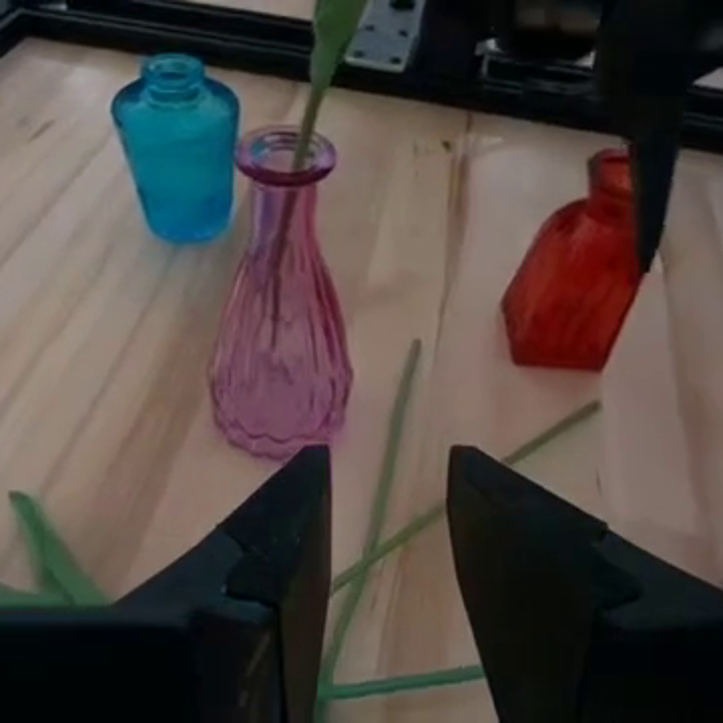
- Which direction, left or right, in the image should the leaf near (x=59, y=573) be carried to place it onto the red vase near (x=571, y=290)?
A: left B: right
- B
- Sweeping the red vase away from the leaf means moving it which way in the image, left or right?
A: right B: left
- A
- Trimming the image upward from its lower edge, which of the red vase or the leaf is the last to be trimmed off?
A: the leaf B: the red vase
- B
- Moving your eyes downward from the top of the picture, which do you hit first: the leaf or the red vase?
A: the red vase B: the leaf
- A
